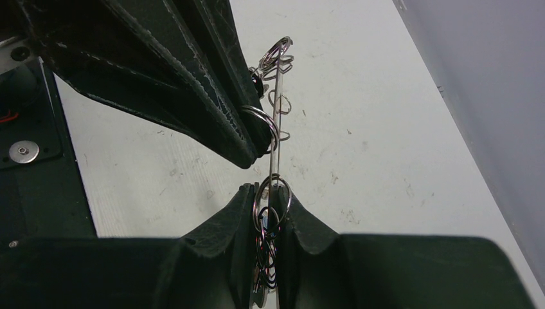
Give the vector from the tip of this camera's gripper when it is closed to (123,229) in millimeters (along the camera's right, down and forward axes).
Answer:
(-183, 77, 201)

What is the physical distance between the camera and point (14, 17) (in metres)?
0.093

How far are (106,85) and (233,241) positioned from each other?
0.252 ft

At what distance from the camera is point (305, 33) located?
0.546 m

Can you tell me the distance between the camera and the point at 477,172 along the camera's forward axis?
23.40 inches

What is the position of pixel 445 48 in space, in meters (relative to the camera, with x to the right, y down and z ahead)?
(0.402, -0.243, 0.636)

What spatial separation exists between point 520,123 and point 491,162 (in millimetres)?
102

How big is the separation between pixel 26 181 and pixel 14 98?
0.100 metres

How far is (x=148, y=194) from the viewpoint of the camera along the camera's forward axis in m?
0.371

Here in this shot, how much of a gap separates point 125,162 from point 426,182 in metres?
0.526

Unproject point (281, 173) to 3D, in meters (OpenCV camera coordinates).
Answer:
(0.017, 0.031, 0.443)

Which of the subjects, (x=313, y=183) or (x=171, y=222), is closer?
(x=171, y=222)

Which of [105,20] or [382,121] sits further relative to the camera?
[382,121]

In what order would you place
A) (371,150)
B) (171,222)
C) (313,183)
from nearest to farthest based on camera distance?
(171,222)
(313,183)
(371,150)

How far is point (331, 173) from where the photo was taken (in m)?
0.473

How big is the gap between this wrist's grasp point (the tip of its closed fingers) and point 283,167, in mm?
299

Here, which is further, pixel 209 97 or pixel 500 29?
pixel 500 29

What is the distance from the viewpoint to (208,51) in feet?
0.287

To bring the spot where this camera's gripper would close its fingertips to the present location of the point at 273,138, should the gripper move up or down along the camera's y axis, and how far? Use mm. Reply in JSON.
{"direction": "up", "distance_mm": 24}

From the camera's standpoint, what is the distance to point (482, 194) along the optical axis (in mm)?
579

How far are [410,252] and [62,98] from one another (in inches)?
18.01

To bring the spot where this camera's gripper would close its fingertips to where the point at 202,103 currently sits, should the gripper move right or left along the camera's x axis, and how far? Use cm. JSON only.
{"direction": "left", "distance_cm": 1.9}

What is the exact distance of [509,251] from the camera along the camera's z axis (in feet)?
1.824

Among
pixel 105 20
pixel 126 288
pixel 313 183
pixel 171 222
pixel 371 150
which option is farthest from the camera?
pixel 371 150

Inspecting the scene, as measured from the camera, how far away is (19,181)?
32.7 centimetres

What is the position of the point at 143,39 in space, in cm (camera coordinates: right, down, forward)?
(-3.3, -3.0, 7.3)

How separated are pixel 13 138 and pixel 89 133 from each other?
0.079 metres
